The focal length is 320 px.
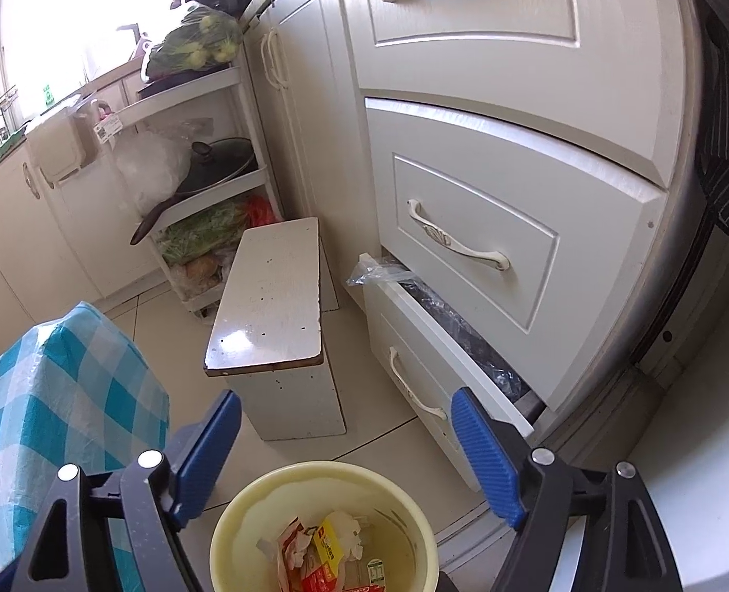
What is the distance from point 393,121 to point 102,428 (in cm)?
47.4

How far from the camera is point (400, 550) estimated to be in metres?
0.332

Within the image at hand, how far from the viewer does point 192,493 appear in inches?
2.39

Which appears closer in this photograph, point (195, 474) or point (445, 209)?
point (195, 474)

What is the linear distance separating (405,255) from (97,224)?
96.3 cm

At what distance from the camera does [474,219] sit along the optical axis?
0.259 meters

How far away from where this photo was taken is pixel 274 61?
49.8 centimetres

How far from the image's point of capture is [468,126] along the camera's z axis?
0.703 feet

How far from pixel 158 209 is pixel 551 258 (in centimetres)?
75.2

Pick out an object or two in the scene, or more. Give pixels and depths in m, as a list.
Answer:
- yellow-and-red snack wrappers (329, 560): 0.291 m

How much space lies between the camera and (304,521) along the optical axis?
0.351 metres

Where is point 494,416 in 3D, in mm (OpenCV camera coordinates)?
(126, 113, 271)

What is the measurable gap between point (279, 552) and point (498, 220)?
0.466 m

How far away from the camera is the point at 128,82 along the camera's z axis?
0.563 m

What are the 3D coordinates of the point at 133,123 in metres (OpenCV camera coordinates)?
(-0.482, -0.380, 0.469)

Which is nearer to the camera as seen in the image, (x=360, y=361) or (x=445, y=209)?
(x=445, y=209)

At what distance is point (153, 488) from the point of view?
53 mm

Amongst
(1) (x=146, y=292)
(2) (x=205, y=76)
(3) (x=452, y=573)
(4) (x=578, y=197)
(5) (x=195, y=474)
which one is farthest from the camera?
(1) (x=146, y=292)
